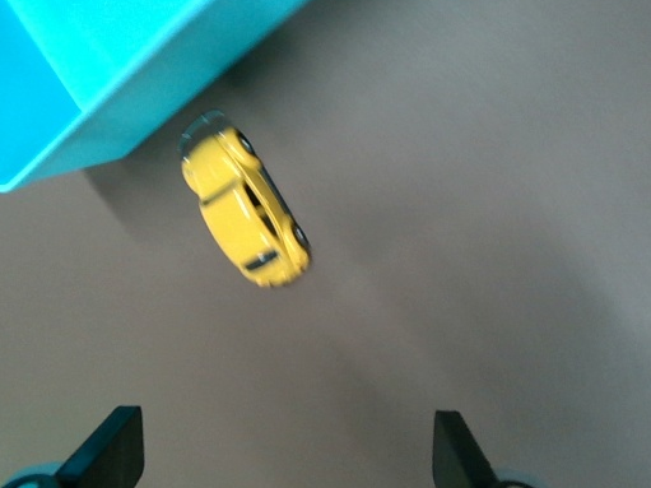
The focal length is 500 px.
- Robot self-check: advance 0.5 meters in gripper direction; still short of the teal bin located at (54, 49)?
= no
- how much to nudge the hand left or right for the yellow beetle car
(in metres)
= 0.035 left
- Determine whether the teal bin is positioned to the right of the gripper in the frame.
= no
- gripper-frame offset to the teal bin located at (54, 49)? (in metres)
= 0.181 left, 0.191 up, 0.205 forward
